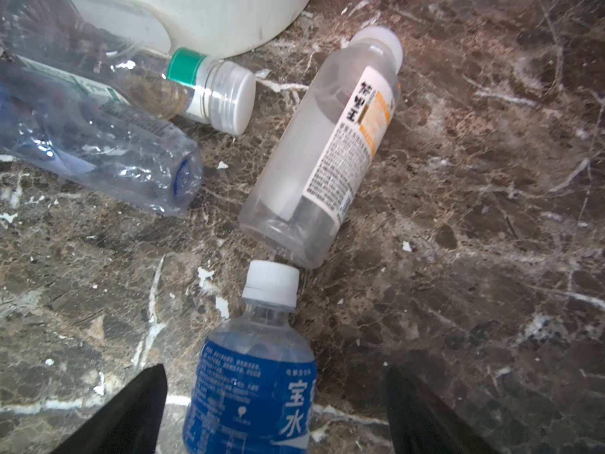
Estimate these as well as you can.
Dragging a cursor across the photo from the right edge to the left edge, which would it pass first, the green-banded bottle @ (102, 59) or the white-yellow label bottle @ (322, 157)?
the white-yellow label bottle
Cropping steadily from the left border, which object starts losing pixels first: the green-banded bottle @ (102, 59) or the white-yellow label bottle @ (322, 157)?
the green-banded bottle
